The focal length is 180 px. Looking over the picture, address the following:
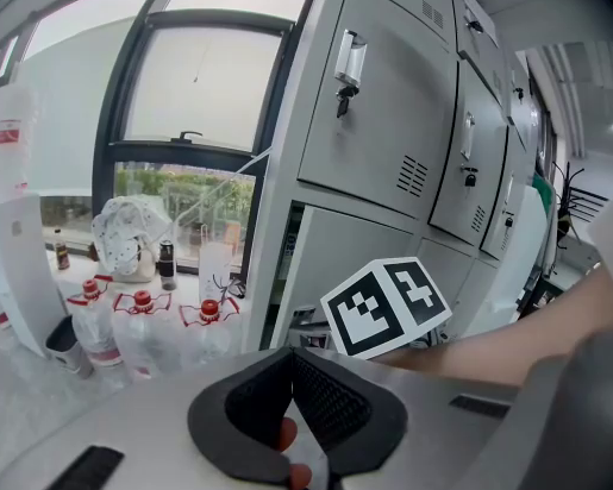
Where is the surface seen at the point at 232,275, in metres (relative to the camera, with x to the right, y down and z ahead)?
(-0.435, 0.177, 0.994)

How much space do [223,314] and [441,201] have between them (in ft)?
2.43

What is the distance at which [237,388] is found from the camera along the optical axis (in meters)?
0.06

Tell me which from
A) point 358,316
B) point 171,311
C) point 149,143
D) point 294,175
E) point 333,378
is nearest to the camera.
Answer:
point 333,378

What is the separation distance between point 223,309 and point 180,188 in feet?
2.38

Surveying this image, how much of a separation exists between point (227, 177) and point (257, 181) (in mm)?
169

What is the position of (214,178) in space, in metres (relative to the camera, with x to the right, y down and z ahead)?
(-0.493, -0.370, 0.885)

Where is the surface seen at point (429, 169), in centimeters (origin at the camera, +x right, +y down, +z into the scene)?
(24.2, -15.1, 31.1)

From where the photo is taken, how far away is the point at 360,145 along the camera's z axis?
0.856ft

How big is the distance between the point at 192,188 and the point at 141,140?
38.9 cm

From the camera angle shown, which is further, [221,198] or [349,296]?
[221,198]

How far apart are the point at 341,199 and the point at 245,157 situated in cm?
76.2

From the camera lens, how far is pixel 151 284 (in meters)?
0.71

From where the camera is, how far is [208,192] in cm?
90.4

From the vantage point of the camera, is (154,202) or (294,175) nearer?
(294,175)

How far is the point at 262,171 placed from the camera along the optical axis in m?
0.91

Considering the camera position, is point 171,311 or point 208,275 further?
point 208,275

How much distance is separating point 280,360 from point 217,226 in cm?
108.4

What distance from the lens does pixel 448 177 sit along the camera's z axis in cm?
31.6

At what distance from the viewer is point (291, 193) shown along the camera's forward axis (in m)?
0.26

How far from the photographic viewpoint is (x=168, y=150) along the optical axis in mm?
728

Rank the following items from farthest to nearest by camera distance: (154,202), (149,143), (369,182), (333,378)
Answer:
1. (154,202)
2. (149,143)
3. (369,182)
4. (333,378)

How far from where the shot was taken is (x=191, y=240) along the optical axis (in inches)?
38.91
